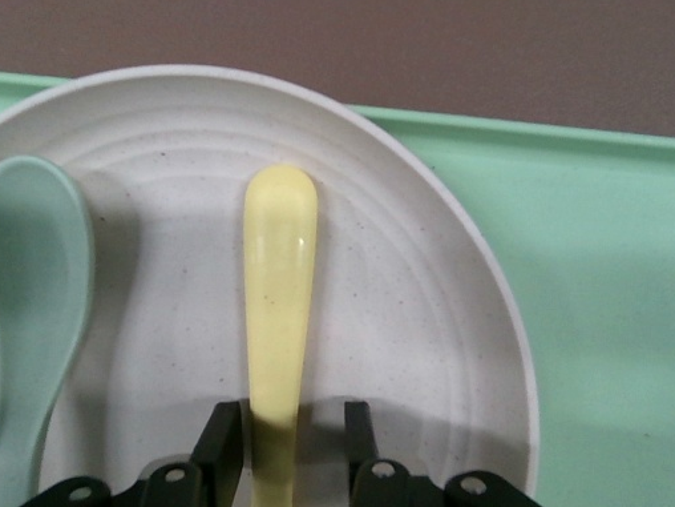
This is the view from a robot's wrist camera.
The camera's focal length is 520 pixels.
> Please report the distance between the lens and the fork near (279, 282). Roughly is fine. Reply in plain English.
About 0.15 meters from the camera.
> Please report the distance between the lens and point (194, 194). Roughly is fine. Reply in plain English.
About 0.16 meters from the camera.
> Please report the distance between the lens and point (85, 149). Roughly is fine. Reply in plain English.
About 0.15 meters from the camera.
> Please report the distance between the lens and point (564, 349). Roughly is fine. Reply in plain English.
About 0.16 meters from the camera.
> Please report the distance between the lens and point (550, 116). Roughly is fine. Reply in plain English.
About 0.17 meters from the camera.
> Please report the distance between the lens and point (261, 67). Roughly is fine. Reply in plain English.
About 0.17 meters from the camera.
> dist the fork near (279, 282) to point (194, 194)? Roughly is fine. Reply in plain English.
I'd say 0.04 meters.
